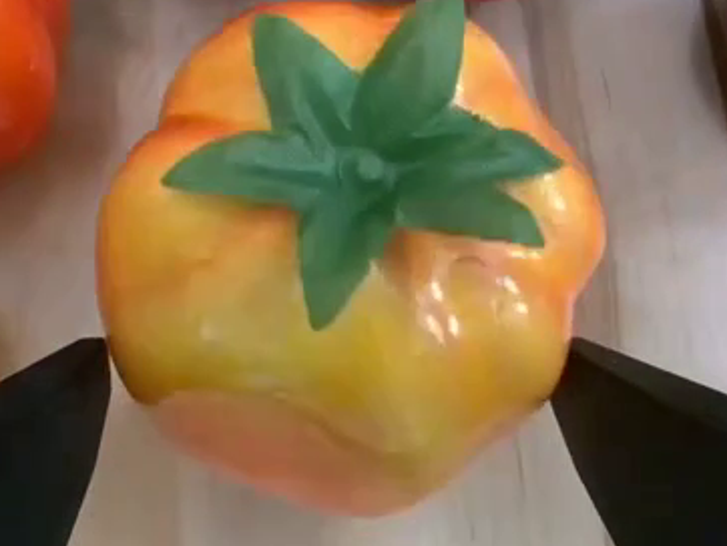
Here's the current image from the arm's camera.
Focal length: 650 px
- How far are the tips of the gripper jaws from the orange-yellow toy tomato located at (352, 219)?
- The separation between the fingertips and the orange-yellow toy tomato located at (352, 219) measures 4.0 centimeters.
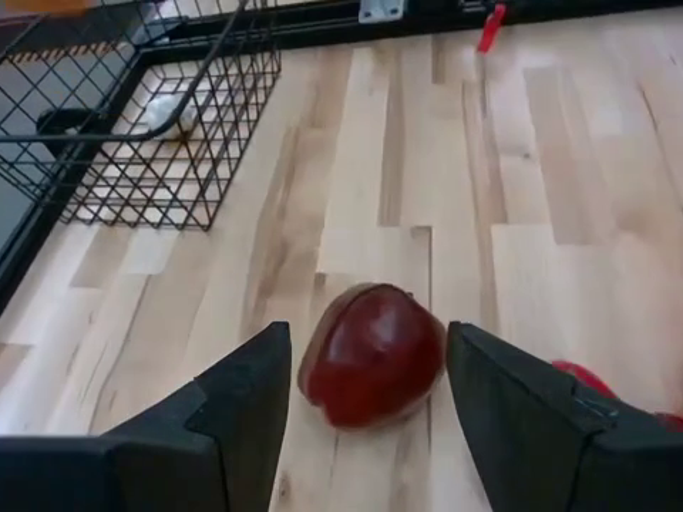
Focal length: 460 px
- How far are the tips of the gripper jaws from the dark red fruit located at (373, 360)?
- The separation between the fingertips and the dark red fruit located at (373, 360) measures 12.8 centimeters.
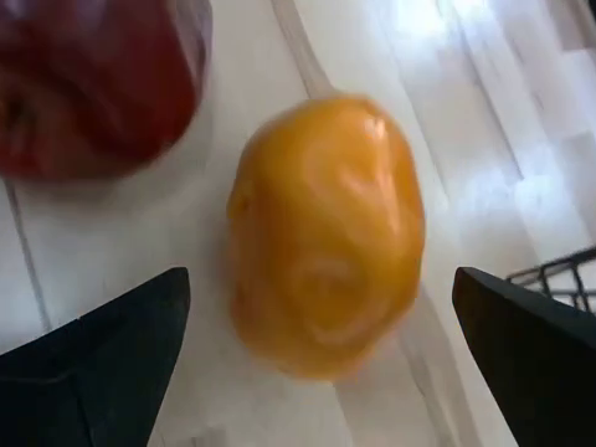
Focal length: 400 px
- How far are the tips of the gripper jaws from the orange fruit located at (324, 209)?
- The separation between the fingertips and the orange fruit located at (324, 209) measures 2.2 centimeters.
